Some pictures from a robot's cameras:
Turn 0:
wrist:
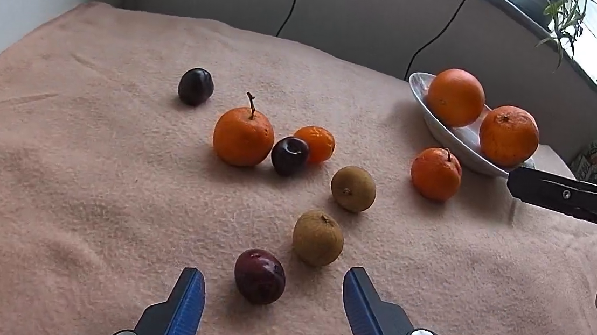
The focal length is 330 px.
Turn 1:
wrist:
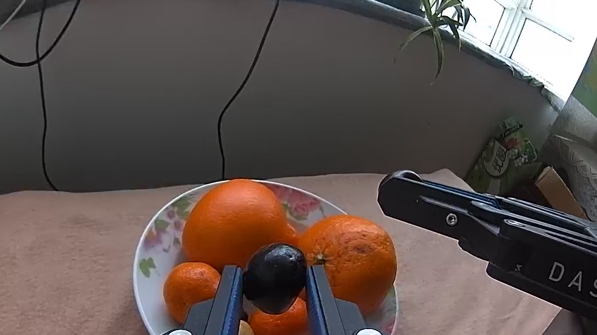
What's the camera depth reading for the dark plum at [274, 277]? The camera is separated from the dark plum at [274, 277] by 11.3 cm.
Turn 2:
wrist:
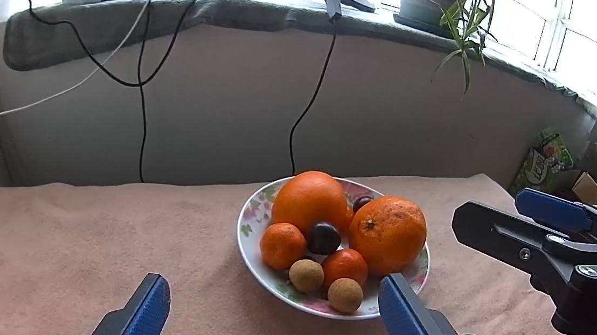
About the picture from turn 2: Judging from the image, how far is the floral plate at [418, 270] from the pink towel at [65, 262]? In the real scene, the floral plate at [418, 270] and the pink towel at [65, 262] are separated by 32.0 cm, point to point.
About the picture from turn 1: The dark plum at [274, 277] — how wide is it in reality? A gripper closing on the dark plum at [274, 277] needs an opening of about 2.2 cm.
